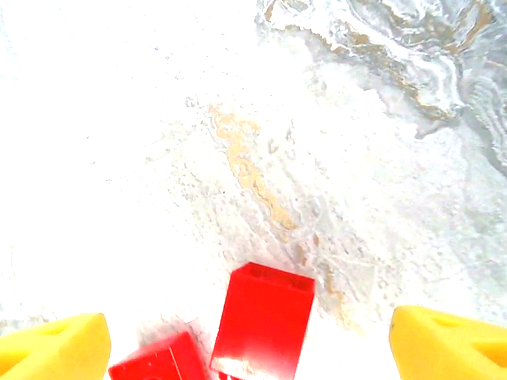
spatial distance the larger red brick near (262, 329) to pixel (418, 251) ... 0.07 m
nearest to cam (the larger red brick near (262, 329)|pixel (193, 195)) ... The larger red brick near (262, 329)
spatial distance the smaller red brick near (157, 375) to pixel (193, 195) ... 0.08 m
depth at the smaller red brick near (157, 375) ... 0.14 m
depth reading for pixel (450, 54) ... 0.15 m
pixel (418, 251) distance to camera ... 0.15 m
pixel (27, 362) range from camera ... 0.06 m
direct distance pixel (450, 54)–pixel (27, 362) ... 0.18 m
